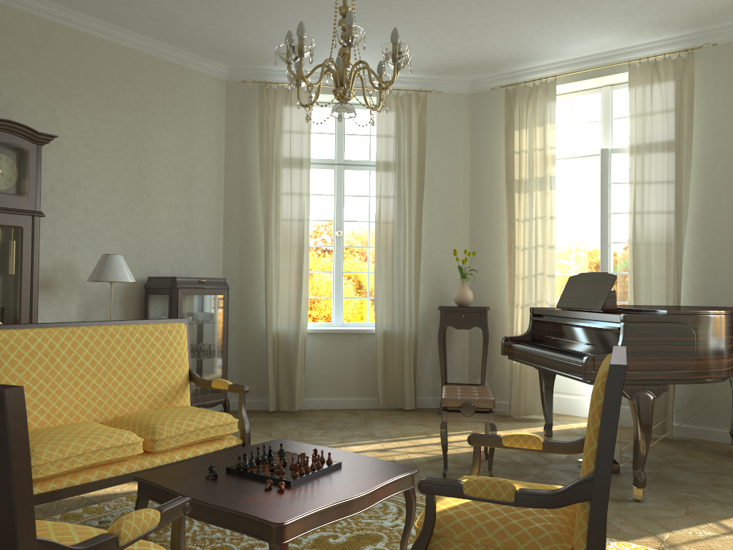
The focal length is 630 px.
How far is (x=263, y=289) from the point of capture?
22.2ft

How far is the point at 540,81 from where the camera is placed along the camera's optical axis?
661 cm

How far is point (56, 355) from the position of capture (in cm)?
338

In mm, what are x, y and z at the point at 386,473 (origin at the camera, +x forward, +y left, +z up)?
(2761, -86, -861)

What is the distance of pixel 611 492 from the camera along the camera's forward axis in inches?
161

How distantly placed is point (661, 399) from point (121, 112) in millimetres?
5522

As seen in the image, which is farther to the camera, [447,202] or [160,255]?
[447,202]

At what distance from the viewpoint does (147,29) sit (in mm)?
5694

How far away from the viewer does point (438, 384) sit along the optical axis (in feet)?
22.9

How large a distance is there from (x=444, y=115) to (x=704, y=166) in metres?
2.69

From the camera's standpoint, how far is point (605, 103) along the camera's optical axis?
648 cm

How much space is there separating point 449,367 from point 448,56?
3.26 m

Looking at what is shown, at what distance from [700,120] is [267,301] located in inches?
174

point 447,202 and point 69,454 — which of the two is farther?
point 447,202

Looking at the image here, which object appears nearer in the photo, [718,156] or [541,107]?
[718,156]

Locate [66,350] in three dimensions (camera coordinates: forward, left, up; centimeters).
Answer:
(343, 162, -41)

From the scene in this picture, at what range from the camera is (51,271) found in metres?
5.28

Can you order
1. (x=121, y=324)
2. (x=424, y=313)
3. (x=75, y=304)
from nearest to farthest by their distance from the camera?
(x=121, y=324)
(x=75, y=304)
(x=424, y=313)

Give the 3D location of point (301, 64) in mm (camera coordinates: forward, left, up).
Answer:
(2885, 294, 955)

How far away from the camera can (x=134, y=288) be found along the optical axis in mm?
5892

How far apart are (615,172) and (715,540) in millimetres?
3779

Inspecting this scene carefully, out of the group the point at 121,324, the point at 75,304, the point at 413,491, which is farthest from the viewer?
the point at 75,304

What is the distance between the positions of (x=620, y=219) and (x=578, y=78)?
4.88ft
